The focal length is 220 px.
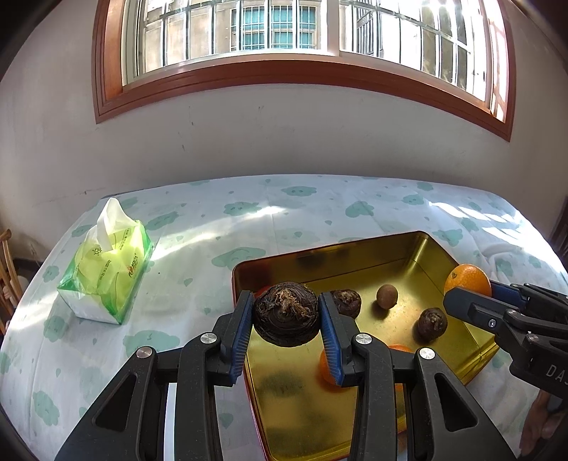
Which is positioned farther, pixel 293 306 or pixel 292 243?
pixel 292 243

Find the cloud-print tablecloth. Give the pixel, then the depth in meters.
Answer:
(199, 231), 0.319 meters

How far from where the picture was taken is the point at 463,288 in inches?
3.86

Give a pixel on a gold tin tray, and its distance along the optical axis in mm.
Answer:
(359,254), 234 mm

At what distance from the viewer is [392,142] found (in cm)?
53.5

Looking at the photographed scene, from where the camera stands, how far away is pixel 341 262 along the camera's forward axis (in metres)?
0.235

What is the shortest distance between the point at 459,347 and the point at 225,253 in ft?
1.017

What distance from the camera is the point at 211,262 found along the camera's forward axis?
26.5 cm

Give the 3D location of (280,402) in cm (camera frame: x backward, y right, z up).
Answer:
(-13.9, -0.3, -12.9)

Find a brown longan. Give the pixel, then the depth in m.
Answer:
(387, 296), 0.201 m

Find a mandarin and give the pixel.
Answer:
[326,370]

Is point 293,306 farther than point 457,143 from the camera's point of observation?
No

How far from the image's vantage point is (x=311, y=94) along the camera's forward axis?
46.6cm

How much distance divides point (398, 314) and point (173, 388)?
230mm

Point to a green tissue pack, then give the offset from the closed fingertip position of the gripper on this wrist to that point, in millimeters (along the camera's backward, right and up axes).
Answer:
(107,273), offset (-47, -195, -1)

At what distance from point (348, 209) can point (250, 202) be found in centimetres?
17.6

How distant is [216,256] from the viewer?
275 mm

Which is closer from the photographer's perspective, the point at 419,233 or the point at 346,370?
the point at 346,370

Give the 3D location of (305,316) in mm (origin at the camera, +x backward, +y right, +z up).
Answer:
(-103, 10, -37)

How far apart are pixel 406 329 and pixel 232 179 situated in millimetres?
441

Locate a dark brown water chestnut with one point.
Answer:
(286, 314)

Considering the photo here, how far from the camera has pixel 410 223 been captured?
1.115ft

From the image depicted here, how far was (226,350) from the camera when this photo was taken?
7.2cm
